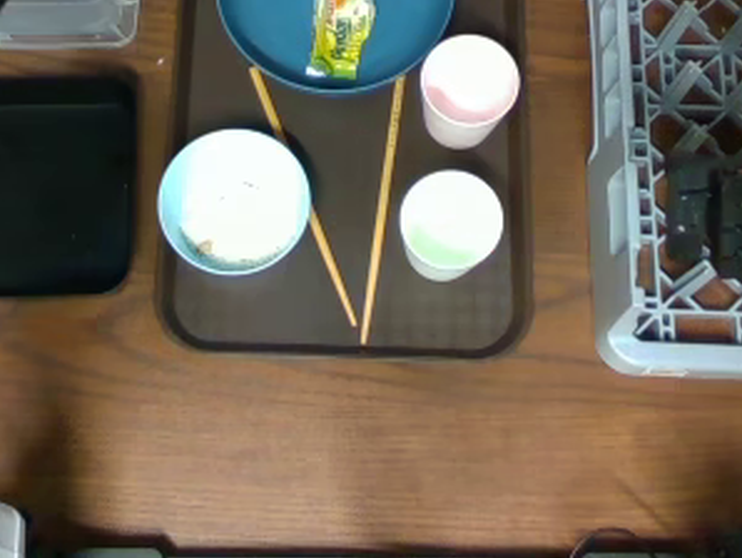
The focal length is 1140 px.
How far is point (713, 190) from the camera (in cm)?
63.8
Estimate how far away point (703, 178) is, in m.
0.651
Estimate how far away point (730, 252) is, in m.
0.648
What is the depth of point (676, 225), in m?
0.663
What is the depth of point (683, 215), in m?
0.660
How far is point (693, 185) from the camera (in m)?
0.653
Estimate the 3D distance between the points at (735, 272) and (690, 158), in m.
0.070
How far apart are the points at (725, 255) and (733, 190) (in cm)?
4.1
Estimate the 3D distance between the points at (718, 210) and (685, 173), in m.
0.028
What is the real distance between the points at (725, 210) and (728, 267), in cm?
3.8
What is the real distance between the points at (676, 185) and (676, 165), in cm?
1.2
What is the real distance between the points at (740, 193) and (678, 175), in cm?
3.5
